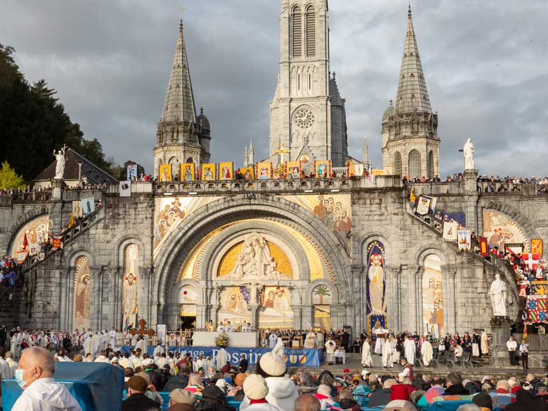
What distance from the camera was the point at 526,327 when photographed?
32.2 metres

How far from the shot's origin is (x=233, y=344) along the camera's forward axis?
31.6 metres

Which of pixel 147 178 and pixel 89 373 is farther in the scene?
pixel 147 178

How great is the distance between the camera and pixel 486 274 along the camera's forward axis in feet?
111

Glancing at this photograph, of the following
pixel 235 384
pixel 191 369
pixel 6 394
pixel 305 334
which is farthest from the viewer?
pixel 305 334

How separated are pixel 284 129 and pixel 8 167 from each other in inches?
1162

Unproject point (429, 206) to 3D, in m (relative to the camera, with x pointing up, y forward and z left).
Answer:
(-0.03, 37.29, -6.66)

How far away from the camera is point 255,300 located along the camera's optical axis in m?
37.3

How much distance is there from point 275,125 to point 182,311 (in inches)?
1595

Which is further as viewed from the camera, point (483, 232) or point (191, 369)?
point (483, 232)

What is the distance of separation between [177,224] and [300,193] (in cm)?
554

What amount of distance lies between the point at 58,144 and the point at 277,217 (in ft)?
110

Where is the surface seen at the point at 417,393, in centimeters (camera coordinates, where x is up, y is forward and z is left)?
(-280, 1279, -212)

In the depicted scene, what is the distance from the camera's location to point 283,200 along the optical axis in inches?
1446

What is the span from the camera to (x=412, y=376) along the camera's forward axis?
2390 centimetres

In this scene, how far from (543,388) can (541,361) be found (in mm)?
12269

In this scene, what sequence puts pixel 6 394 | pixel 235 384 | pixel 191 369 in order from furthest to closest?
pixel 191 369 > pixel 235 384 > pixel 6 394

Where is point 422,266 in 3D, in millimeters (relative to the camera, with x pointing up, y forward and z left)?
(-2535, 35510, -6079)

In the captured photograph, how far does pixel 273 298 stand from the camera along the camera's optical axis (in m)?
37.2

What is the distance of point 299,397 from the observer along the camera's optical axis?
709cm

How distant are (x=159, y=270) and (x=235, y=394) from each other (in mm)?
25407

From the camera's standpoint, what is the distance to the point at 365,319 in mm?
35424
